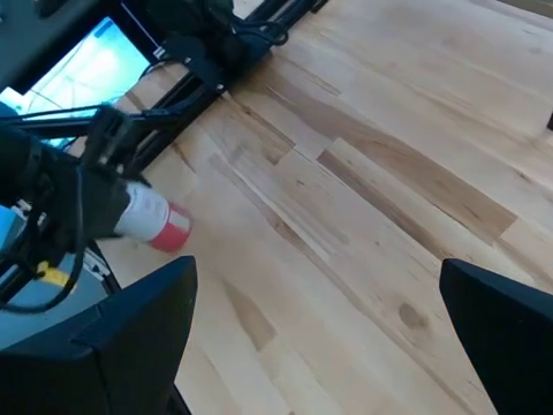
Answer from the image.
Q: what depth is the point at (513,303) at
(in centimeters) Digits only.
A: 7.6
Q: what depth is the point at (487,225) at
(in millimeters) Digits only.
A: 384
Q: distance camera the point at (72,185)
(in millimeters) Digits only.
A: 339
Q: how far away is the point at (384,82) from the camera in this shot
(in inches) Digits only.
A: 19.9
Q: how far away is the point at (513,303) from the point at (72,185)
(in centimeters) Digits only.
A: 35.3
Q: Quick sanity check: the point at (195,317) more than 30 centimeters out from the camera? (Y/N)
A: Y
